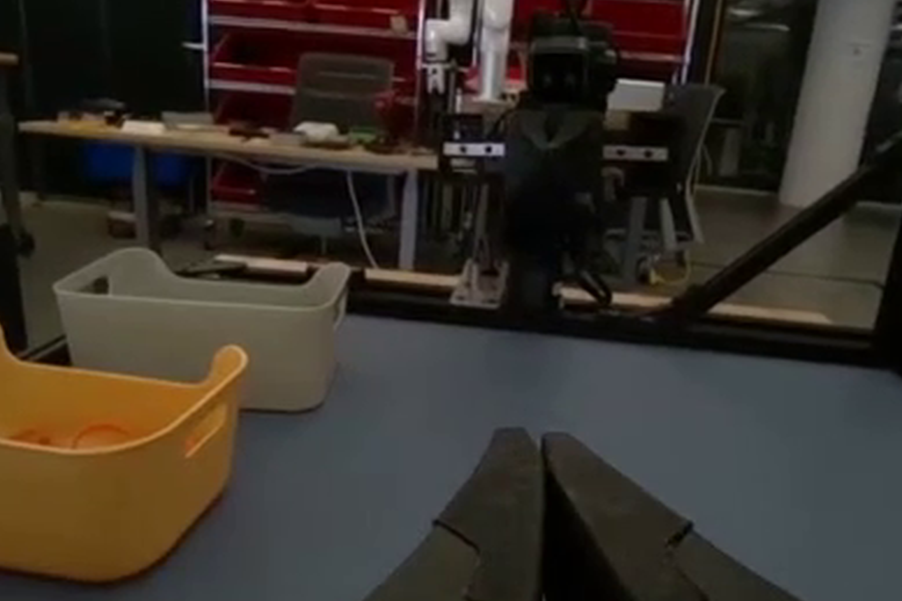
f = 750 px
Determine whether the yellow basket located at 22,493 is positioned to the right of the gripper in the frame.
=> No
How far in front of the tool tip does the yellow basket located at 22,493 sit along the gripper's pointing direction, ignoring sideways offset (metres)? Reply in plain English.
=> It's 0.190 m.
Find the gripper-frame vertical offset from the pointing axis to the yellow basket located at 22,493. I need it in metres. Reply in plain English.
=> That's 0.120 m down, gripper frame.
